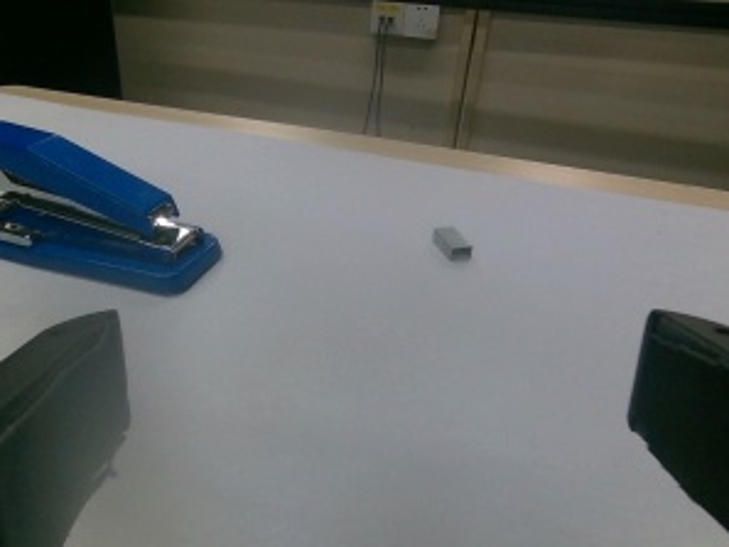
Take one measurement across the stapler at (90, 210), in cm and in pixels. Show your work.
Real size ≈ 5.9 cm
Endpoints: (74, 274), (103, 159)
Size in the image = √((103 - 74)² + (274 - 159)²) = 119 px
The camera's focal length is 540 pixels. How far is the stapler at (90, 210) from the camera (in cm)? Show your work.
Depth = focal length × real size / size in the image = 540 × 5.9 / 119 = 26.8 cm
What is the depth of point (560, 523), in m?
0.165
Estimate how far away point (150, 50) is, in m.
1.517
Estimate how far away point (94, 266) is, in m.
0.264
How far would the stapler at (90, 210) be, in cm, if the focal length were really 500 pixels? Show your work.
Depth = focal length × real size / size in the image = 500 × 5.9 / 119 = 24.8 cm
